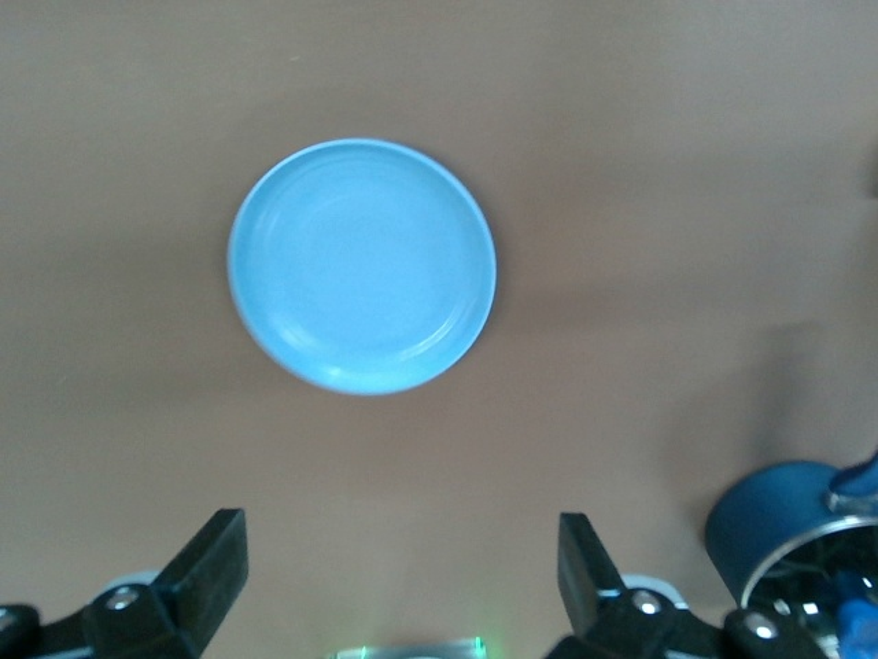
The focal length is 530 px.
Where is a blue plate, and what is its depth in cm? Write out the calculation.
Position in the image: (364, 264)
Edges: (229, 266), (495, 266)
Size in the image = 495 - 229 = 266 px
True size: about 20.2 cm
Distance from the camera = focal length * true size / size in the image = 530 * 20.2 / 266 = 40.2 cm
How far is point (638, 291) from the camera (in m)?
0.434
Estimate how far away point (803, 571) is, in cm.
46.0
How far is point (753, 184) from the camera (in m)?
0.401
